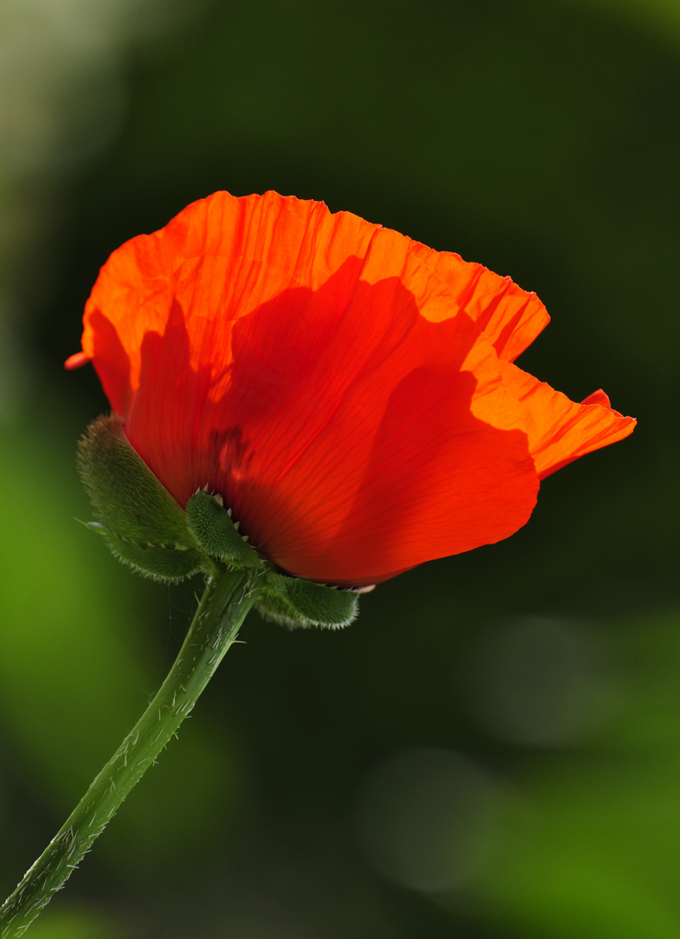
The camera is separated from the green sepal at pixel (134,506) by 22.1 cm.
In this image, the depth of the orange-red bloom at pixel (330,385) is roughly 21.5 cm.
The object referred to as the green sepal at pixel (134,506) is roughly 3.1 cm long.
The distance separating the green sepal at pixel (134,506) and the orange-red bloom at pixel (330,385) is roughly 4.0 cm.
